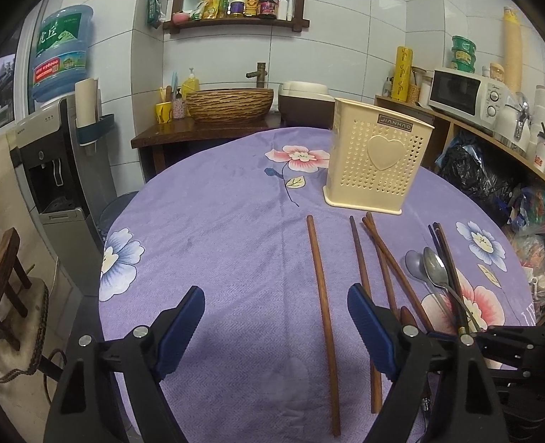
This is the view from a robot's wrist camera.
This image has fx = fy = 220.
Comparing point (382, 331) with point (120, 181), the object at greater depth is point (120, 181).
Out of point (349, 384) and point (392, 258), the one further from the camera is point (392, 258).
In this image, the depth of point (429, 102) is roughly 795 mm.
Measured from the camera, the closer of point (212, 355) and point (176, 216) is point (212, 355).
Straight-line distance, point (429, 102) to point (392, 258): 1120 mm.
